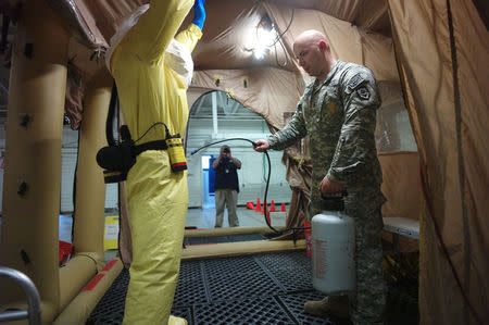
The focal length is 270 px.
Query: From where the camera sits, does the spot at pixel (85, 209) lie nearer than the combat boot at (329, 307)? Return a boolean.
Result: false
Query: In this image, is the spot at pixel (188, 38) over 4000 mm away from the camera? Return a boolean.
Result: false
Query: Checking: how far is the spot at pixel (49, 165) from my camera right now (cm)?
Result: 167.8 cm, roughly.
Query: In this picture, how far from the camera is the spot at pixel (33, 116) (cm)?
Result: It's roughly 165.3 cm from the lens.
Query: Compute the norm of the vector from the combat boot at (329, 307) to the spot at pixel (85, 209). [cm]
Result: Estimated: 224.1 cm.
